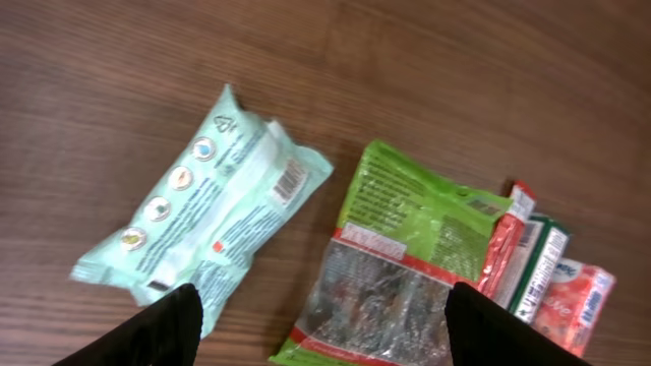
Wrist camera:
Q: After rotating the picture half a turn, is the green packet located at <408, 247> on the left or right of the pale mint packet located at <242, 177>? Format: JSON
A: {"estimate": "left"}
Q: After rotating the image a quarter turn to the left, would the green packet located at <408, 247> sit below or above the pale mint packet located at <242, 177>? Format: JSON
A: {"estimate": "above"}
